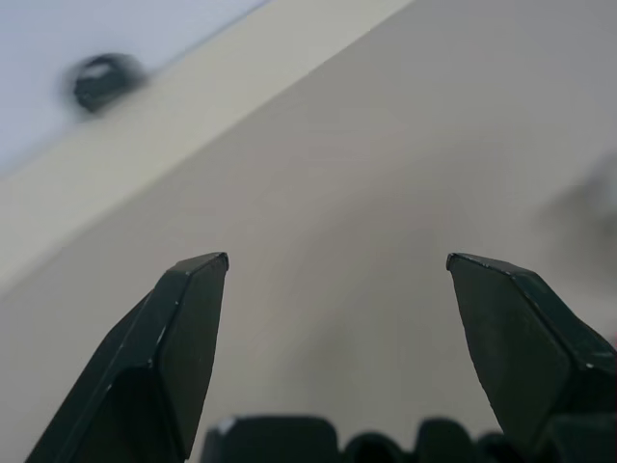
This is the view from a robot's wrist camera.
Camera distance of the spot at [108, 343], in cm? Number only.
6

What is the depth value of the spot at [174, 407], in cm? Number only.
6

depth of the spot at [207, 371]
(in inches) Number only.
3

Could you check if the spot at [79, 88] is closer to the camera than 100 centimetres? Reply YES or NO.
YES

